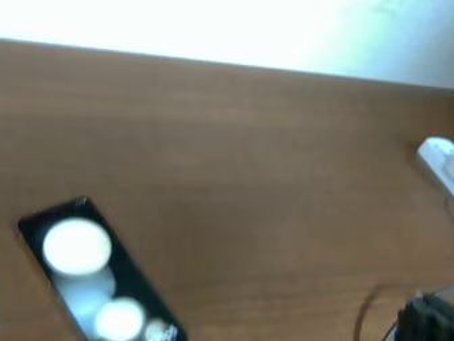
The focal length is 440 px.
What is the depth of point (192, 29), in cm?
63.8
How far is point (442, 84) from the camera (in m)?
0.901
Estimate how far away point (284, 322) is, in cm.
39.1
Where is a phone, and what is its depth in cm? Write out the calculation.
Location: (131, 332)
Endpoints: (65, 309), (136, 265)
Apparent span = √((136 - 65)² + (309 - 265)²) = 84 px
True span ≈ 6.8 cm
Depth = focal length × true span / apparent span = 440 × 6.8 / 84 = 35.6 cm
